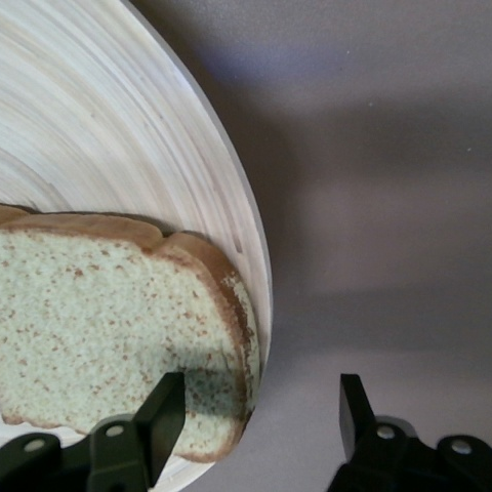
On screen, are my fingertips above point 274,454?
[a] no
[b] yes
[b]
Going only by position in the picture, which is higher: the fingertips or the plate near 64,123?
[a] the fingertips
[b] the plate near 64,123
[b]
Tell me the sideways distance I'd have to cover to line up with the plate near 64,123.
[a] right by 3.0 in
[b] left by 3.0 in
[b]
